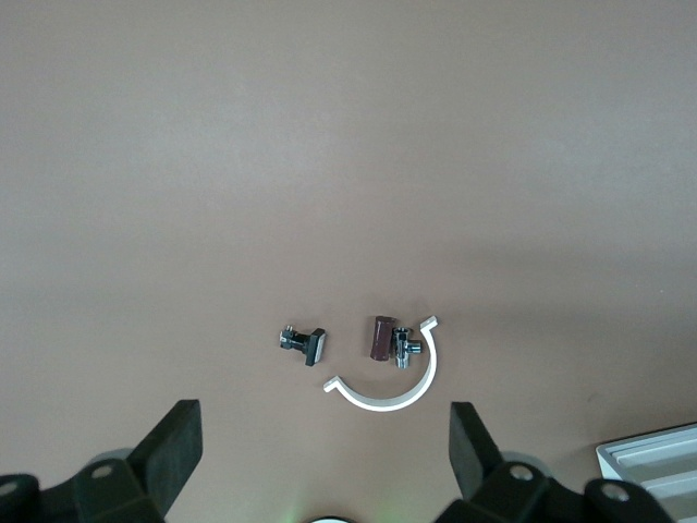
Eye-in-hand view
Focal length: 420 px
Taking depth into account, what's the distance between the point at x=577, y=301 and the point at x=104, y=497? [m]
0.643
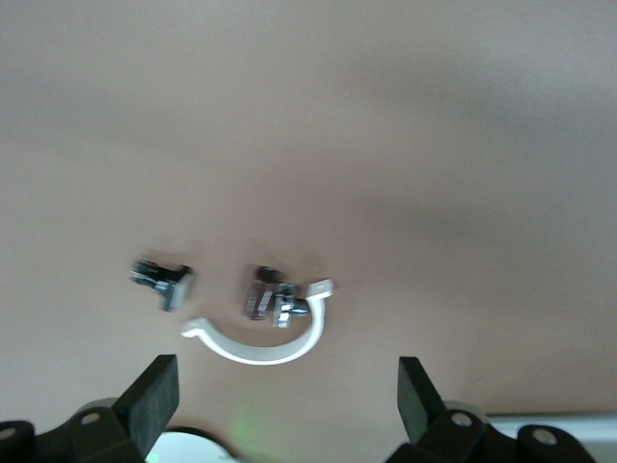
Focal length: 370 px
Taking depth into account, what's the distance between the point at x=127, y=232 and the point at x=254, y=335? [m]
0.203
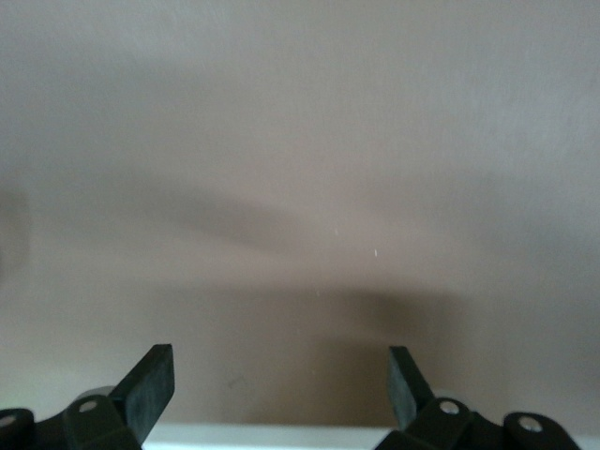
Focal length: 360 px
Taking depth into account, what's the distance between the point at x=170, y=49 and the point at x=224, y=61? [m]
0.038
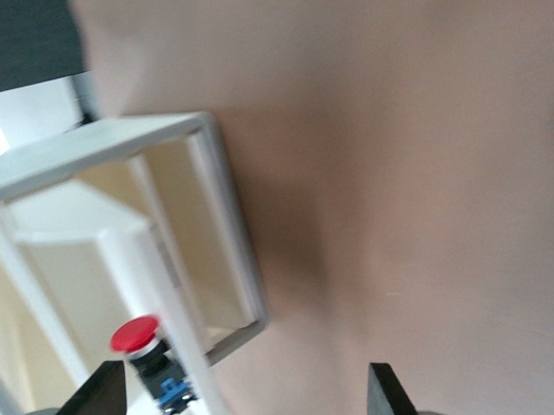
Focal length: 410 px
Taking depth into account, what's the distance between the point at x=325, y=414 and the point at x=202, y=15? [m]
0.470
